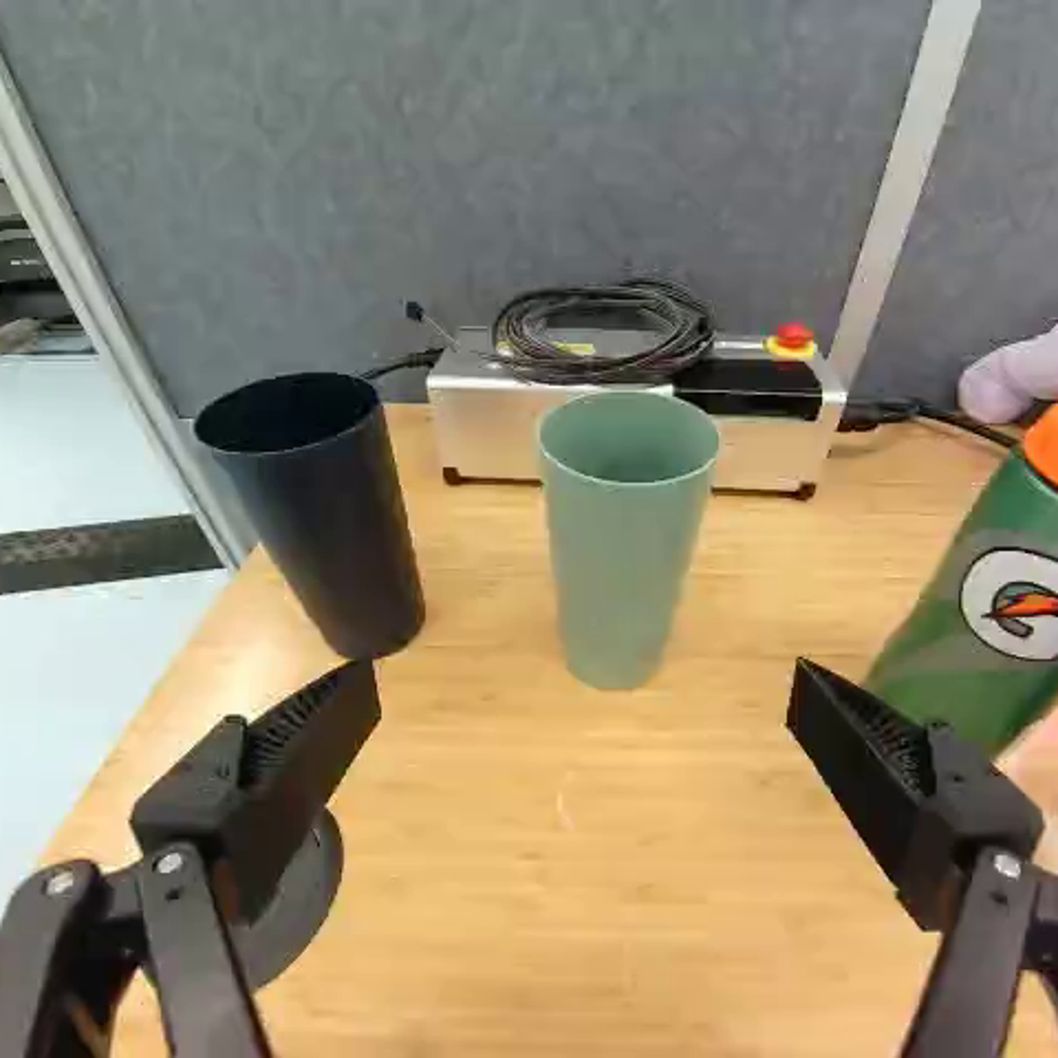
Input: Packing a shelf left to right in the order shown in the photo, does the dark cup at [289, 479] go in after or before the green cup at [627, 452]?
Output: before
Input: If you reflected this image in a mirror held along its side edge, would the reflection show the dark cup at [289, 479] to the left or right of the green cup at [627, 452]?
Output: right
